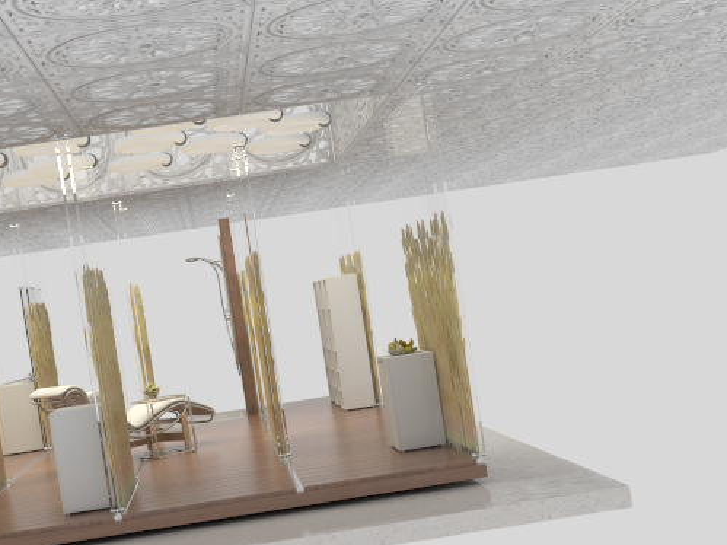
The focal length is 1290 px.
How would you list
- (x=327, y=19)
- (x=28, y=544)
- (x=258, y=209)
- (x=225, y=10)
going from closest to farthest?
(x=225, y=10), (x=327, y=19), (x=28, y=544), (x=258, y=209)

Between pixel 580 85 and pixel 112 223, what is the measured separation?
29.2 feet

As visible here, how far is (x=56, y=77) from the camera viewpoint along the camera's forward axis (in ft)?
25.3

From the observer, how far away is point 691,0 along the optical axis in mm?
8560

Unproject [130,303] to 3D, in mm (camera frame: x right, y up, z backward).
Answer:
(-2515, -337, -13808)

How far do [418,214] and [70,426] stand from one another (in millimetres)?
2976

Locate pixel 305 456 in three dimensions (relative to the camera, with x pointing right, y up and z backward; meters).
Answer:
(-0.47, -1.50, -10.44)

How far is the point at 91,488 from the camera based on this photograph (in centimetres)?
893

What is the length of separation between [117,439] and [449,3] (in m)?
3.79

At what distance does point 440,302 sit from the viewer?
365 inches

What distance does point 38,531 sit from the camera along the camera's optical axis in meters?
8.52

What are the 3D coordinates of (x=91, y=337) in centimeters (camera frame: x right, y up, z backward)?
(-185, -44, -868)

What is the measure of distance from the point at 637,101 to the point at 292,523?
7183 mm

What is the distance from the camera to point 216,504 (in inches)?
341

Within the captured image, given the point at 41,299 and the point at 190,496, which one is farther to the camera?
the point at 41,299

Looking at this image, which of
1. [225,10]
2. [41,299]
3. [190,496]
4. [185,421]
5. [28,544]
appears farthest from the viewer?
[41,299]

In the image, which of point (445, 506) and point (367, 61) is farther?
point (367, 61)

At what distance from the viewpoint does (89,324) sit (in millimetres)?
8648

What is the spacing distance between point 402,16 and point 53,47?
2.07 metres

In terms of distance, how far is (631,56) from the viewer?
1053 cm

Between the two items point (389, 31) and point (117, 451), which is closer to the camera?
point (389, 31)

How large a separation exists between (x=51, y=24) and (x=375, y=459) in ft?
14.7

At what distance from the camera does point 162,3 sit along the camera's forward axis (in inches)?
251
